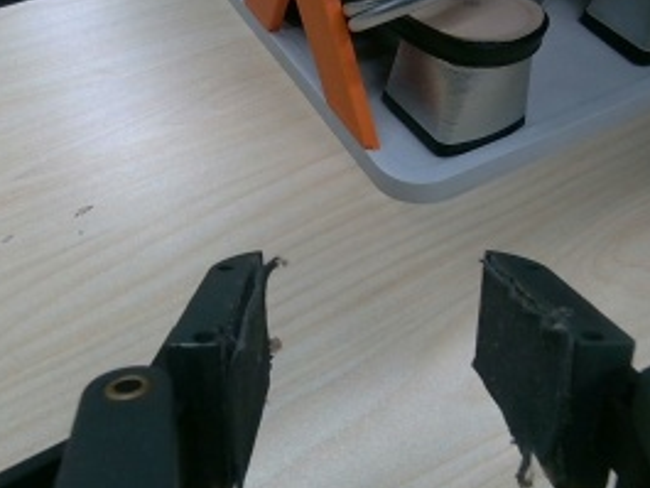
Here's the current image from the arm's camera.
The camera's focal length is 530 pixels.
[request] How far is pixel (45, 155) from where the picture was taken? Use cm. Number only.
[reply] 26.0
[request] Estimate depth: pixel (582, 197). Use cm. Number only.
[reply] 22.9
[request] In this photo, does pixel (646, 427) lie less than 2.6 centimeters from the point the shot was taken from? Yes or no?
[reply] No.
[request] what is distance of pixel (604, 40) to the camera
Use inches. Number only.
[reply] 10.7
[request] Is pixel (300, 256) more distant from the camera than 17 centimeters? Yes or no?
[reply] Yes.
